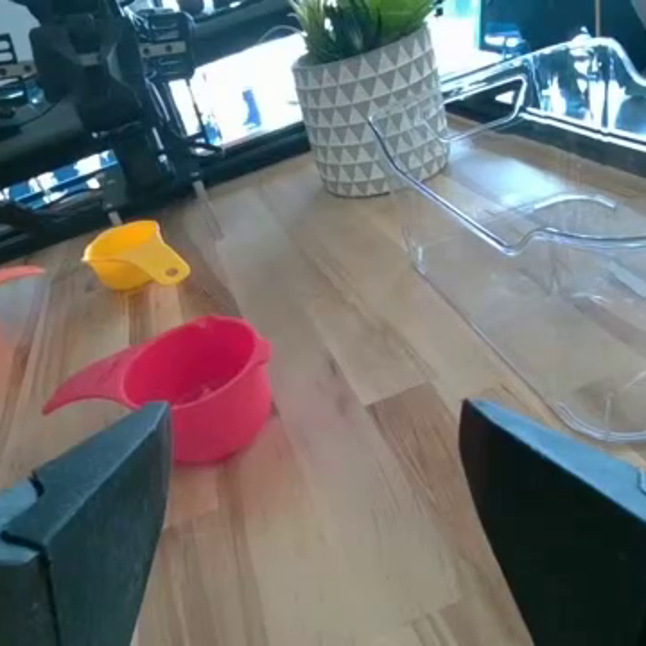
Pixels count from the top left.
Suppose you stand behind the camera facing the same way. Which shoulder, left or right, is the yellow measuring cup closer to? Left
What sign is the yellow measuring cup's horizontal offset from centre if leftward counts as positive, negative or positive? Positive
